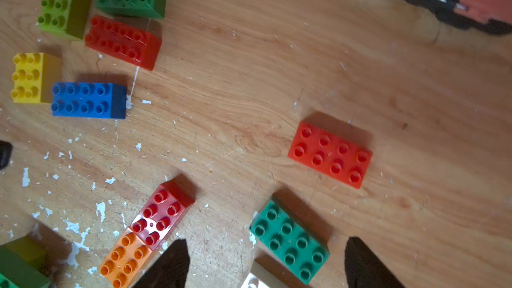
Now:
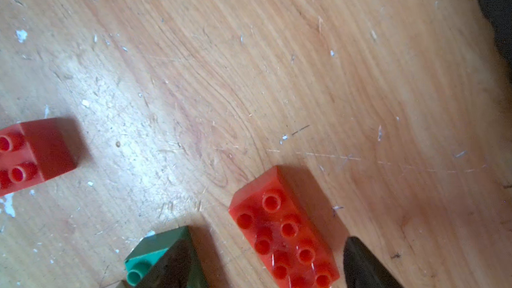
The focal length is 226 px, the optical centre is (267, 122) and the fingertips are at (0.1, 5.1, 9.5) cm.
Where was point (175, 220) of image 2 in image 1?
[265, 195]
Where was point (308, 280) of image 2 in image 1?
[355, 166]
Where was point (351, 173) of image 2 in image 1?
[343, 96]
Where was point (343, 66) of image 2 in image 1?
[301, 48]
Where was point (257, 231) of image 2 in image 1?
[309, 155]
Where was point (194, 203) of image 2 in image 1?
[269, 176]
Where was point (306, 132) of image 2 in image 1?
[304, 92]
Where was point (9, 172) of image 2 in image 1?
[167, 214]
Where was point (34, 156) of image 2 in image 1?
[174, 198]
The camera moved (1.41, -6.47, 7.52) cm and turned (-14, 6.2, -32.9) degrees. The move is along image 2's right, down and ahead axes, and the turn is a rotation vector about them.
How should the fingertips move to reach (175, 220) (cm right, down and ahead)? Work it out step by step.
Same point in image 1: (265, 195)
Lens distortion: small
With the camera's turn undone = (265, 195) rotated by (14, -6.2, 32.9) degrees = (219, 122)
Parallax in y = 122 - 220 = -98 px
Pixels from centre = 122 - 122 = 0 px
Depth = (focal length * move down - pixels from centre * move ahead) / parallax = (226 * (-6.47) - 0 * 7.52) / (-98) = (-1462.22 - 0) / (-98) = -1462.22 / (-98) = 14.9 cm
Right of the camera ≈ -6.1 cm
Down from the camera ≈ 6.0 cm
From the fingertips = (right, down, depth) - fingertips = (-6.1, 6.0, 14.9) - (0.1, 5.1, 9.5) = (-6.2, 0.9, 5.4) cm
If I closed now, would that point be between the fingertips? no
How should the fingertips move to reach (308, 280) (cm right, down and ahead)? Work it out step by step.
Same point in image 1: (355, 166)
Lens distortion: small
With the camera's turn undone = (355, 166) rotated by (14, -6.2, 32.9) degrees = (306, 144)
Parallax in y = 144 - 280 = -136 px
Pixels from centre = 144 - 122 = 22 px
Depth = (focal length * move down - pixels from centre * move ahead) / parallax = (226 * (-6.47) - 22 * 7.52) / (-136) = (-1462.22 - 165.44) / (-136) = -1627.66 / (-136) = 12.0 cm
Right of the camera ≈ 2.1 cm
Down from the camera ≈ 7.8 cm
From the fingertips = (right, down, depth) - fingertips = (2.1, 7.8, 12.0) - (0.1, 5.1, 9.5) = (2.0, 2.7, 2.5) cm
If I closed now, would that point be between the fingertips? no
